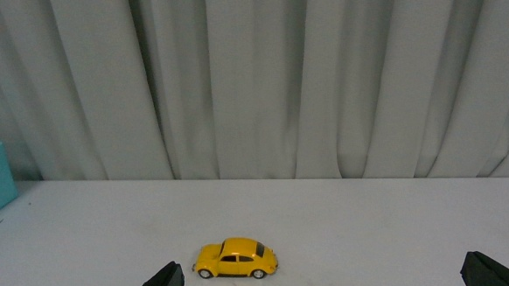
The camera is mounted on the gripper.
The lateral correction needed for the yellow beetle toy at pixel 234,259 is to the left.
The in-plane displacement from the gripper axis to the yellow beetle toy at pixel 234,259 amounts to 6 cm to the left and 21 cm down.
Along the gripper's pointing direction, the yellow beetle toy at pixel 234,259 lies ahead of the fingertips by 24 cm.
